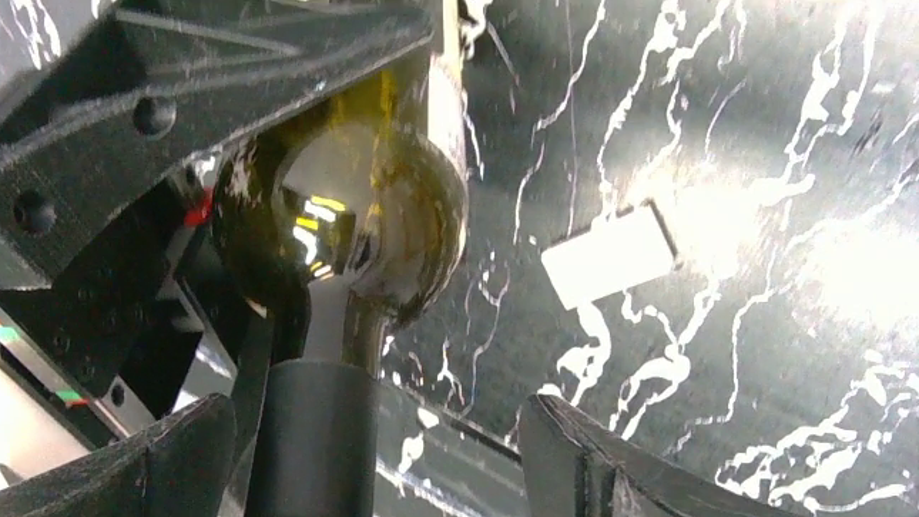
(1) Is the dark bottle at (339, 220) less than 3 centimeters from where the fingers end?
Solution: nope
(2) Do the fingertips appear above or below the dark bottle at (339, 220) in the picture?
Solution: below
